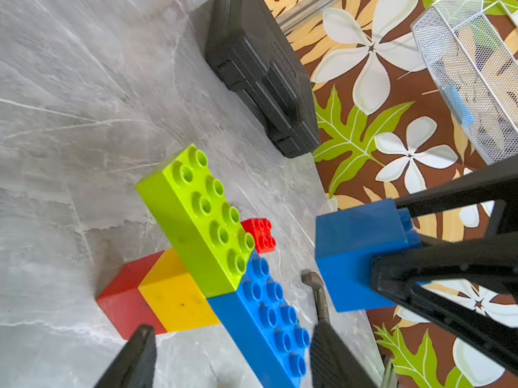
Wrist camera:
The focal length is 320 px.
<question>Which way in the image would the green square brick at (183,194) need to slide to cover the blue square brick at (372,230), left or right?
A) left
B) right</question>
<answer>B)</answer>
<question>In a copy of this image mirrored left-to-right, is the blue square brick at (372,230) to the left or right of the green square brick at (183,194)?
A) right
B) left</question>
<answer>B)</answer>
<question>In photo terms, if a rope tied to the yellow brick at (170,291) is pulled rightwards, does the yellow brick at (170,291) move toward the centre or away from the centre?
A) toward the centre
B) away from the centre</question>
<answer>A)</answer>
